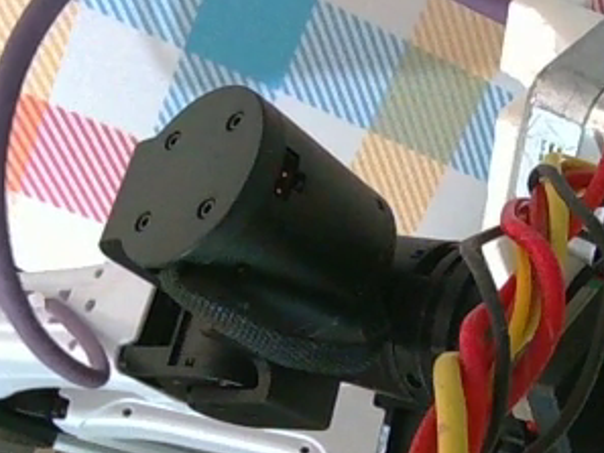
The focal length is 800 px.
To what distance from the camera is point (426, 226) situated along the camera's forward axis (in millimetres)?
790

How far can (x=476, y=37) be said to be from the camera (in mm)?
734

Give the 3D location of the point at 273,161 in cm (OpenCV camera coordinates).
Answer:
(-0.7, -1.6, 20.9)

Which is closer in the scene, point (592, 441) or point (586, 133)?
point (586, 133)

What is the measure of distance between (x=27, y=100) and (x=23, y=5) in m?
0.077

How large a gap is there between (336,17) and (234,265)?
1.789 feet

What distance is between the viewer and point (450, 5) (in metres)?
0.722

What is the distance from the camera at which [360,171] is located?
76.7cm

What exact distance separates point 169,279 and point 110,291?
15.6 cm

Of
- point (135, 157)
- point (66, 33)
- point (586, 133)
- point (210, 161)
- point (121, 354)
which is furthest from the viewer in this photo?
point (66, 33)

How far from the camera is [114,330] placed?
0.353 m

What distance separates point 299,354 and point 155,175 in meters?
0.067

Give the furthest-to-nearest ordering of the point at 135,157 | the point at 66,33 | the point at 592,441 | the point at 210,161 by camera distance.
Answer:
the point at 66,33 → the point at 135,157 → the point at 210,161 → the point at 592,441

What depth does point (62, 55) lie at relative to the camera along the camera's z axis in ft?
2.357

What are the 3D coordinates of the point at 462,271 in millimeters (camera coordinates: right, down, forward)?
(48, 13, 235)

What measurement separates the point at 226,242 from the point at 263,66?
54.4 centimetres

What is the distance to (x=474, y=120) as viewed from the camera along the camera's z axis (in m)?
0.759

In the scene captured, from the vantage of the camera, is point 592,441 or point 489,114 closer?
point 592,441

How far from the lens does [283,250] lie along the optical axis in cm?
21.3

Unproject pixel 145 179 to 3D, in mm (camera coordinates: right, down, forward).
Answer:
(-44, -13, 240)

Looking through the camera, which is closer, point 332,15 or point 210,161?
point 210,161

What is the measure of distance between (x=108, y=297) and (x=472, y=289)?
191mm

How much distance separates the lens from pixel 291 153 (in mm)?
214
